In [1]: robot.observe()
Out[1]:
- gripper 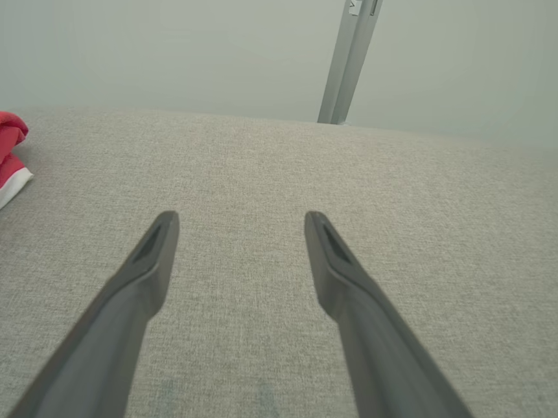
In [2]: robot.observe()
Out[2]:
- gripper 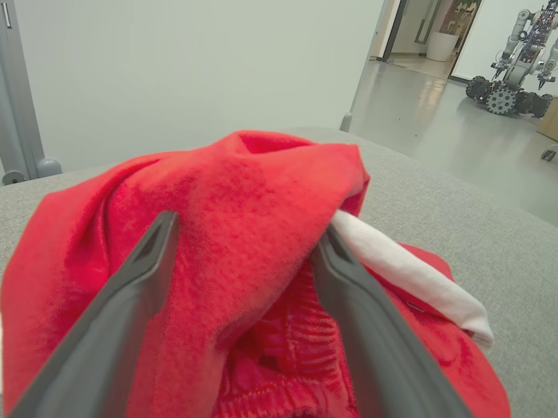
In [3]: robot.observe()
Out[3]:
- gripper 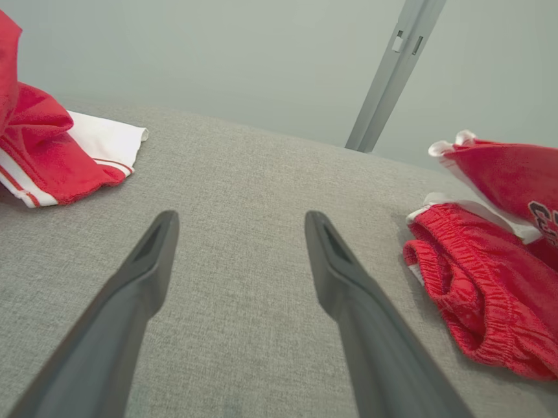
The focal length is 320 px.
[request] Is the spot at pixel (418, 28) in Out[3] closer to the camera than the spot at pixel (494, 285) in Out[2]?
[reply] no
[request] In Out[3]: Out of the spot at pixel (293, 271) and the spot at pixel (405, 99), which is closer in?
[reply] the spot at pixel (293, 271)
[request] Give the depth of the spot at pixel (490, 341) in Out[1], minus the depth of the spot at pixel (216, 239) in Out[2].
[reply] 11.3 cm
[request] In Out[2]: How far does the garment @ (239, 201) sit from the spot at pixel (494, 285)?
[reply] approximately 29.0 cm
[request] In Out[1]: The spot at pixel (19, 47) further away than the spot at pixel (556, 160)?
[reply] yes
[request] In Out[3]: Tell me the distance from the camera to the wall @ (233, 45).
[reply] approximately 64.5 cm
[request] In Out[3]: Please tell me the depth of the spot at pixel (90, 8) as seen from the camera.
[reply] approximately 60.4 cm
